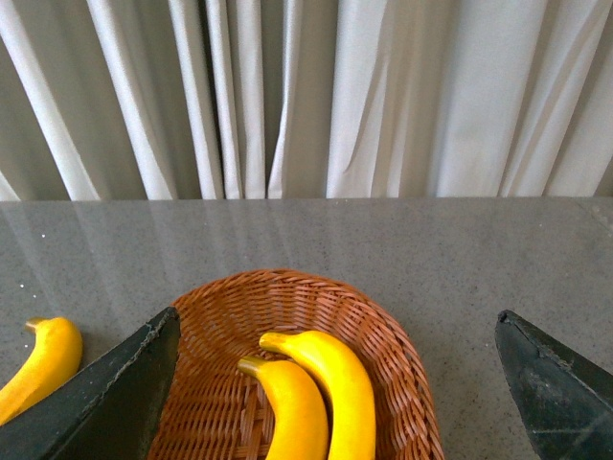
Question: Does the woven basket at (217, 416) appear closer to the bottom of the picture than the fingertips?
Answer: yes

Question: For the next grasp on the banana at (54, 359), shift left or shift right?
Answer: left

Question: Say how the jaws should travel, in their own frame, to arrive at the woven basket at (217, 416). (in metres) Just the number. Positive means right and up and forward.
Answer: (-0.081, -0.213, 0.117)

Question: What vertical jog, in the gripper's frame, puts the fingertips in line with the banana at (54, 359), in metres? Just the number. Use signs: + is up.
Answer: -0.196

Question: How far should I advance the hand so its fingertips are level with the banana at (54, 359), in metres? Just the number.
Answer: 0.159

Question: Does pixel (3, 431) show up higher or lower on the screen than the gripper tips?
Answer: lower

